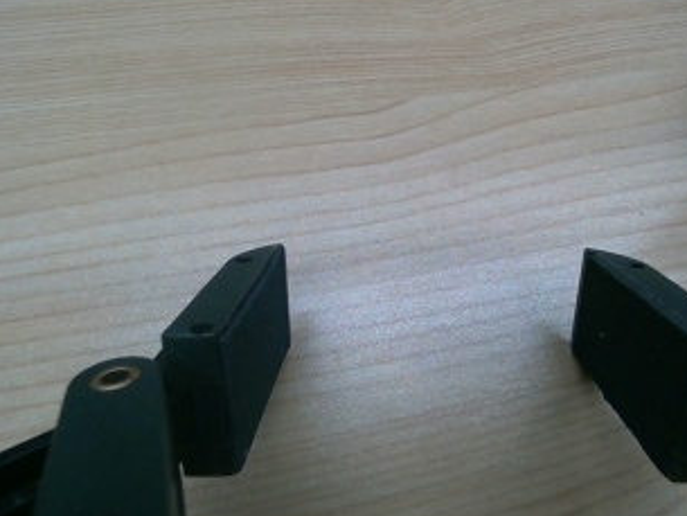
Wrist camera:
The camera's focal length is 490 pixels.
pixel (546, 312) vs the light wooden table seen at (381, 120) closest:
Pixel (546, 312)
pixel (338, 483) vs pixel (433, 75) closest:
Pixel (338, 483)
pixel (561, 431) vs pixel (440, 52) closest:
Pixel (561, 431)
pixel (397, 291) vs pixel (570, 55) closest:
Pixel (397, 291)
spatial distance the light wooden table seen at (381, 120) to pixel (338, 483):
95 millimeters
real distance pixel (433, 75) to pixel (397, 291):
73 millimeters
distance between pixel (440, 52) and pixel (570, 55):
42 millimeters
